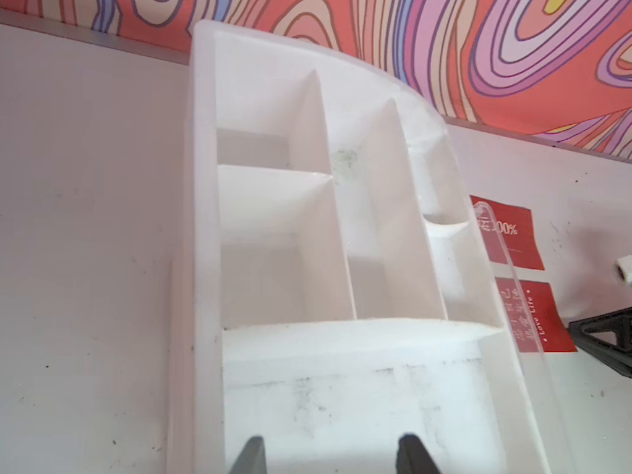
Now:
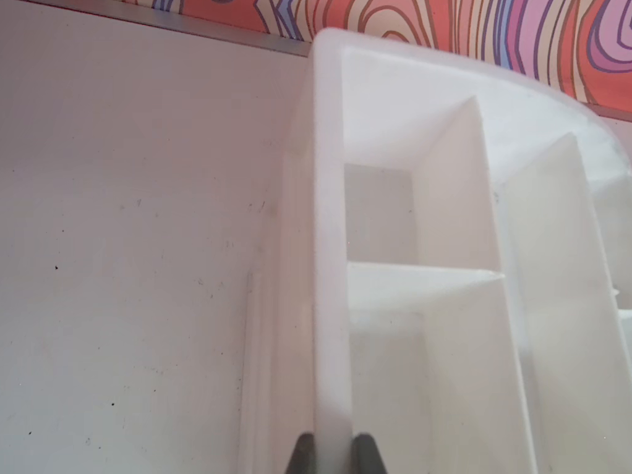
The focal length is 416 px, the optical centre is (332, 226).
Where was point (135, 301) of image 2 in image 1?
[70, 277]
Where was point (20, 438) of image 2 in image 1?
out of view
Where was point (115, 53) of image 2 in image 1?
[55, 65]
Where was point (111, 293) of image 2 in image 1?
[47, 269]
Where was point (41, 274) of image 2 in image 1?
out of view
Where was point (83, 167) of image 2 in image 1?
[22, 161]
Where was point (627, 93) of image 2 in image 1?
[507, 114]
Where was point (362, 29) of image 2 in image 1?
hidden
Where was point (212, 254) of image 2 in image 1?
[145, 237]
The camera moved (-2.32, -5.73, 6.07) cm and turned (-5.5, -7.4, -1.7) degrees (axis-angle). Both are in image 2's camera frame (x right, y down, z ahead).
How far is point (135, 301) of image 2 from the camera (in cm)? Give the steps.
In image 1: (70, 277)
Lens distortion: small
Corrected for the turn = (70, 277) rotated by (5.5, 7.4, 1.7) degrees = (140, 228)
Disparity in y = 228 - 301 = -73 px
Pixels from centre = 228 - 226 = 2 px
Depth = (focal length * move down - pixels from centre * move ahead) / disparity = (416 * (-5.73) - 2 * 6.07) / (-73) = (-2383.68 - 12.14) / (-73) = -2395.82 / (-73) = 32.8 cm
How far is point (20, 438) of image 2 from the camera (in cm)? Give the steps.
In image 1: out of view, so can't triangulate
Depth ~ 28.6 cm
